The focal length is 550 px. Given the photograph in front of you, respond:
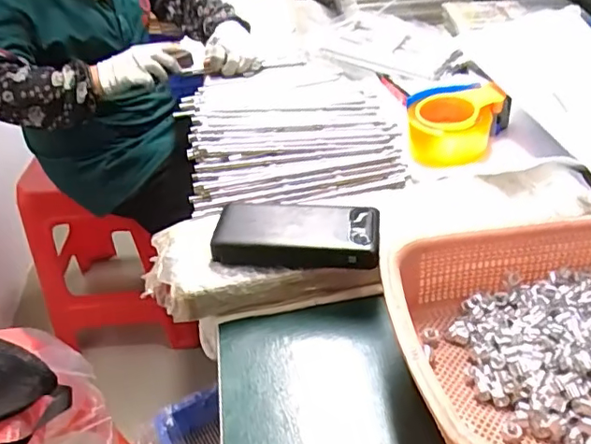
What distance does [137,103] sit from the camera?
1053 mm

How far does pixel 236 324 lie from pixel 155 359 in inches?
41.19

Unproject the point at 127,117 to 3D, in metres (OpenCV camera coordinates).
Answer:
(-0.319, -0.199, 1.053)

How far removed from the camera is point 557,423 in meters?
0.390

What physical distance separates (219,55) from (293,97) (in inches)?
10.31

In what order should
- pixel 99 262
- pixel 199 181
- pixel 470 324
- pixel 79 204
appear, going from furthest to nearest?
1. pixel 99 262
2. pixel 79 204
3. pixel 199 181
4. pixel 470 324

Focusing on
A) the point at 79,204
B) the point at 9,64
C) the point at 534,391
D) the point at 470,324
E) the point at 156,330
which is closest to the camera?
the point at 534,391

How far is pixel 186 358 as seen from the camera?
1.460m

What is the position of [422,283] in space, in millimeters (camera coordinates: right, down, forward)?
(113, 55, 488)

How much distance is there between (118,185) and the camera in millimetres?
1070

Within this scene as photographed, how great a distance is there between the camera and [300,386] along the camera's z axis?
0.447 metres

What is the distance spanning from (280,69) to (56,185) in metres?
0.510

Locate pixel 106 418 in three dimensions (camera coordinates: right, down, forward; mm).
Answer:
(-319, 331, 920)

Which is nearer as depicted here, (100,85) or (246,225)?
(246,225)

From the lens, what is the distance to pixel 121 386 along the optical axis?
1.499 meters

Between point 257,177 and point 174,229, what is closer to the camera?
point 174,229

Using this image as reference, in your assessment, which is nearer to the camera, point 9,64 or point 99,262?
point 9,64

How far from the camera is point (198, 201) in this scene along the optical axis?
60.1cm

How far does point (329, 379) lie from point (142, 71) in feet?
2.124

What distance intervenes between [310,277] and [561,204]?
10.90 inches

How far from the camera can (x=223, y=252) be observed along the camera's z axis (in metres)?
0.506

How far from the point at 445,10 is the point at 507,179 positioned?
2.061 feet

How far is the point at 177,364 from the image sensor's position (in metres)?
1.471
